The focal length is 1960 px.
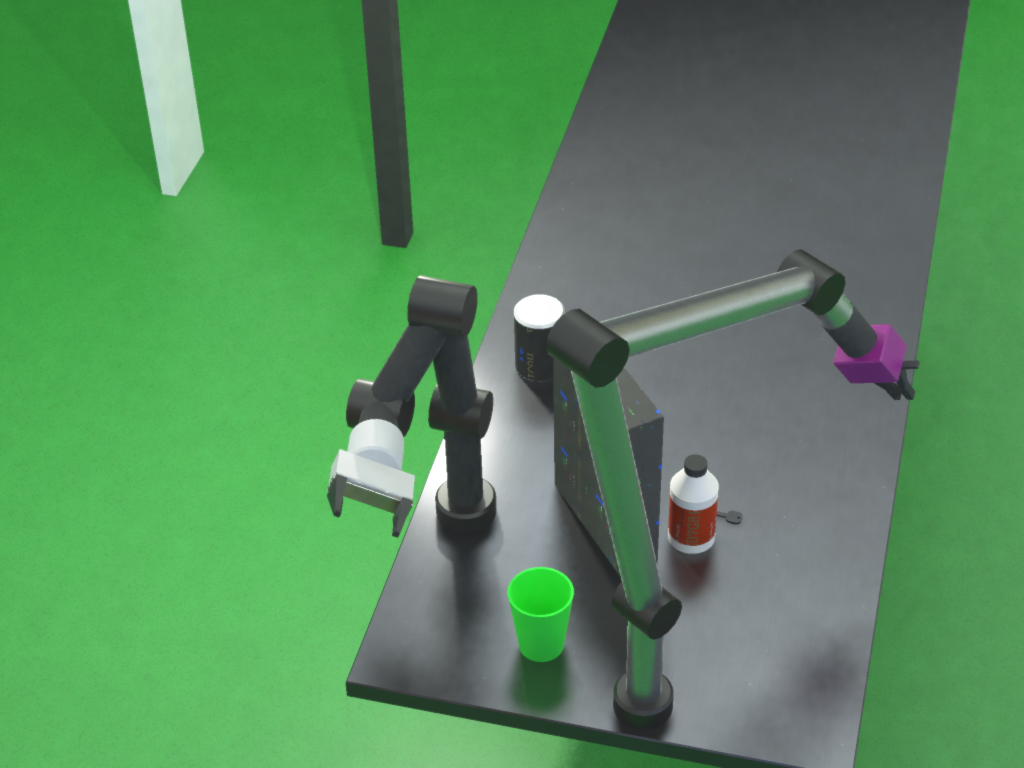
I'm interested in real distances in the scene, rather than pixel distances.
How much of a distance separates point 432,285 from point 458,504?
1.298ft

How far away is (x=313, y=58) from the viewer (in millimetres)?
4662

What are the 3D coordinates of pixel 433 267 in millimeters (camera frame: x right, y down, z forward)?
(-163, -242, 4069)

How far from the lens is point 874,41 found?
138.12 inches

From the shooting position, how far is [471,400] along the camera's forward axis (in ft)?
8.181

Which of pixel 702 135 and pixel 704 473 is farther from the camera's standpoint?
pixel 702 135

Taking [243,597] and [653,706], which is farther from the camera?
[243,597]

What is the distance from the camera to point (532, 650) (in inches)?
96.66

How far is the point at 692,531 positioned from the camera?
2573 millimetres

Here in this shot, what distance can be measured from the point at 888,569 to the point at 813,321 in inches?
26.28

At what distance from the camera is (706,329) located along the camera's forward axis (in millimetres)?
2077

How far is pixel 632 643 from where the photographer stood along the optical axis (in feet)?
7.581

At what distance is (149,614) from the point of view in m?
3.382

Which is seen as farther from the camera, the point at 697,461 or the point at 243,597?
the point at 243,597

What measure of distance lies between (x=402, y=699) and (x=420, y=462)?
4.008 ft

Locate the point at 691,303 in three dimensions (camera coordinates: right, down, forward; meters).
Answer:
(0.189, -0.085, 2.060)

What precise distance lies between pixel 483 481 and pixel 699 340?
1.492ft

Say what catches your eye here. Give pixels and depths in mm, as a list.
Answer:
- cup [540,611]: 2493 mm
